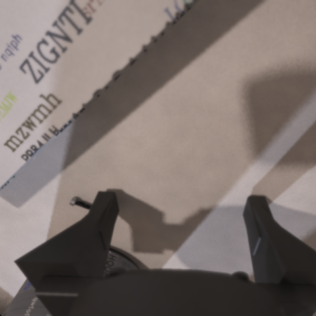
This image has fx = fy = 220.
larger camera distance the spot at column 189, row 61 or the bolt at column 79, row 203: bolt at column 79, row 203
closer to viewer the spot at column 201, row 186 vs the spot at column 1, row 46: spot at column 1, row 46
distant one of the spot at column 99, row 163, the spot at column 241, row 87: spot at column 99, row 163
